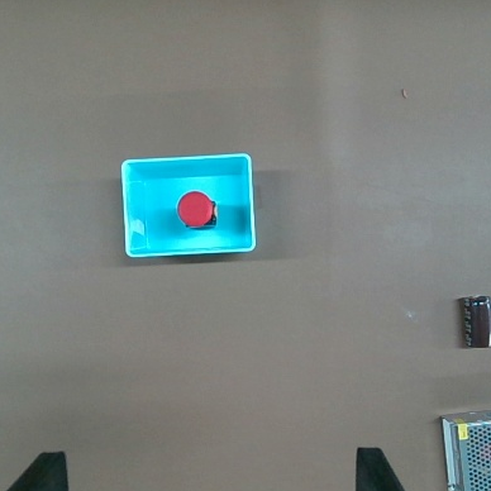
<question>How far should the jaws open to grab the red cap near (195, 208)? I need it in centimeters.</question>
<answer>That'd be about 3.9 cm.</answer>
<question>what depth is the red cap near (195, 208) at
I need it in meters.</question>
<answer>Depth: 0.545 m.</answer>
